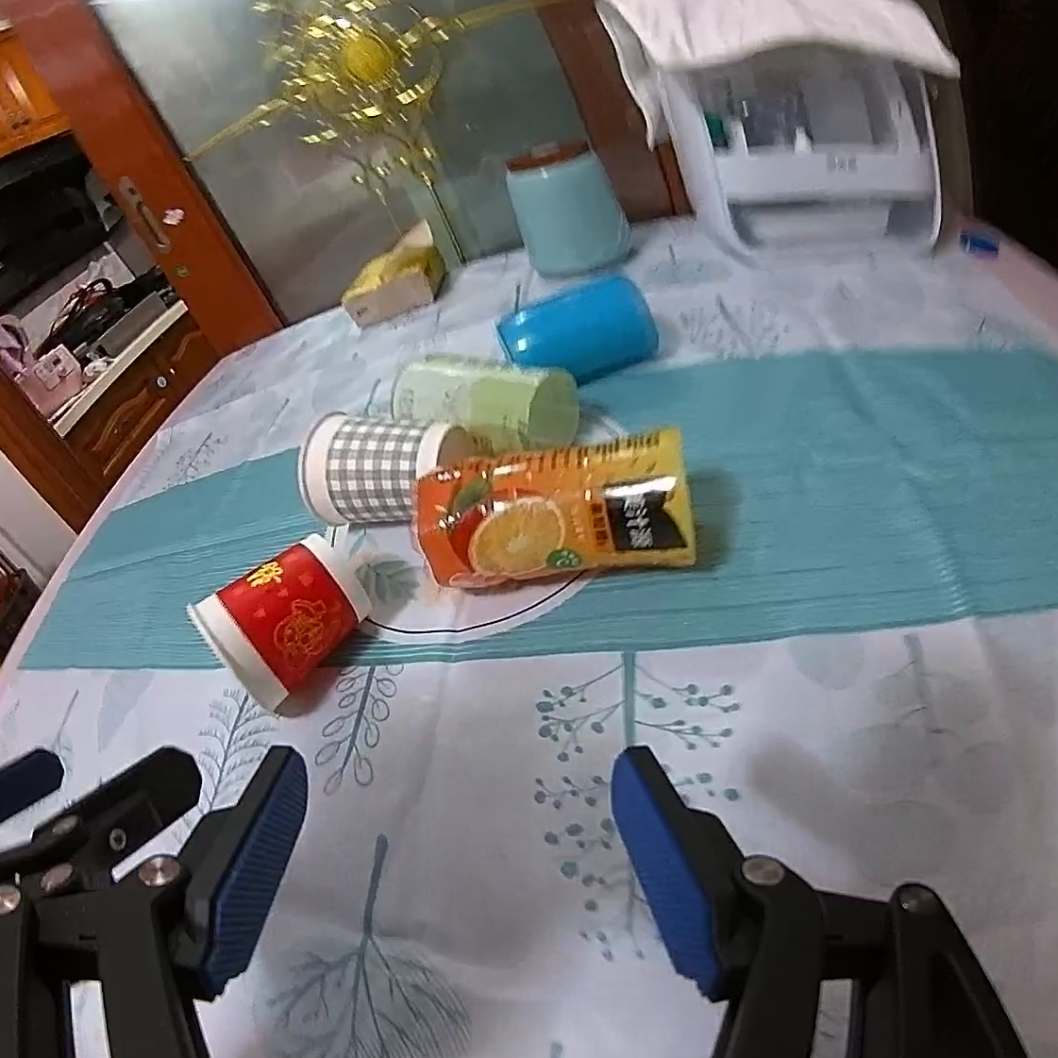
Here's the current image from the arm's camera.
Operator: If I want to set a napkin beside the red paper cup at pixel 276,620 on the side away from the blue cup at pixel 590,330, which side of the red paper cup at pixel 276,620 is that in the image, left or right?
Robot: Left
Operator: Which piece, right or left, would the orange juice cup at pixel 590,505 land in if the picture were sliced top to bottom at a point between the orange juice cup at pixel 590,505 and the red paper cup at pixel 276,620?
Robot: Right
Operator: In a coordinate system for this image where y increases upward, would the blue cup at pixel 590,330 get a lower y value than the red paper cup at pixel 276,620?
Robot: No
